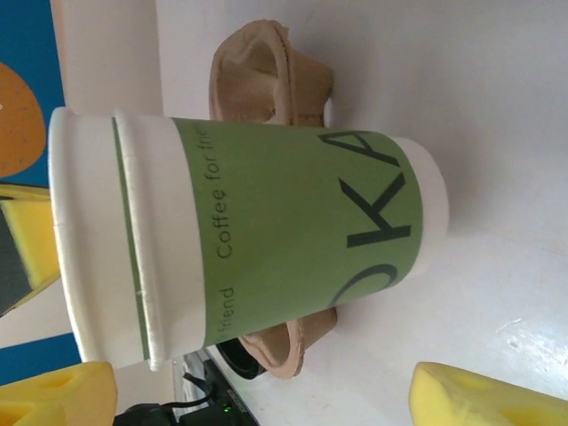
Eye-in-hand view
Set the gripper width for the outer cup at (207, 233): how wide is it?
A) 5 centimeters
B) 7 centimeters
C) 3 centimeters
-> B)
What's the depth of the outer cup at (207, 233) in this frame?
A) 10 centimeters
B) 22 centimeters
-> A)
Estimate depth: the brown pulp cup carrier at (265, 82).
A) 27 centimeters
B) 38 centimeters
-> A)
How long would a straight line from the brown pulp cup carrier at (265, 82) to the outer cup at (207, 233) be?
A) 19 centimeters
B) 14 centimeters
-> A)
